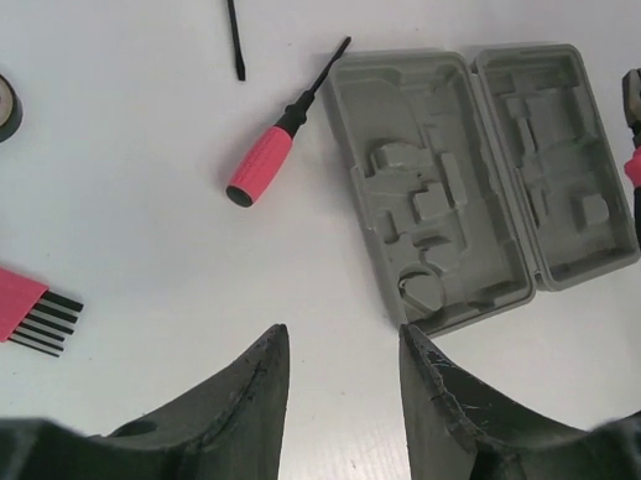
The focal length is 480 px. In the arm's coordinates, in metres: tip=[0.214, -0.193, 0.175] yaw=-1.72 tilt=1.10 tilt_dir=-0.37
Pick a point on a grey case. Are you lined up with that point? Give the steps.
Grey case: at (483, 167)
Spot straight below the gripper: (241, 352)
Gap right in the image ≈ 0.179 m
Gap up in the image ≈ 0.144 m
Image right, in the arm's axes = (cos(yaw), sin(yaw)) = (cos(-1.72), sin(-1.72)) = (-0.149, -0.989)
Image up, in the arm's axes = (-sin(yaw), cos(yaw)) = (0.989, -0.149)
Move = gap right · image right + gap up · image up = 0.179 · (-0.149, -0.989) + 0.144 · (0.989, -0.149) = (0.116, -0.198) m
New position = tip + move = (0.214, -0.193) + (0.116, -0.198) = (0.330, -0.391) m
Distance to move = √(0.116² + (-0.198)²) = 0.229 m
Lined up (within 0.02 m)? 0.229 ≥ 0.02, so no
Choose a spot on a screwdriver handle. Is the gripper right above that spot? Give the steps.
Screwdriver handle: at (262, 163)
Spot straight below the gripper: (241, 352)
Gap right in the image ≈ 0.006 m
Gap up in the image ≈ 0.117 m
Image right, in the arm's axes = (cos(yaw), sin(yaw)) = (cos(-1.72), sin(-1.72)) = (-0.149, -0.989)
Image up, in the arm's axes = (-sin(yaw), cos(yaw)) = (0.989, -0.149)
Move = gap right · image right + gap up · image up = 0.006 · (-0.149, -0.989) + 0.117 · (0.989, -0.149) = (0.115, -0.023) m
New position = tip + move = (0.214, -0.193) + (0.115, -0.023) = (0.329, -0.216) m
Distance to move = √(0.115² + (-0.023)²) = 0.117 m
Lined up (within 0.02 m)? 0.117 ≥ 0.02, so no
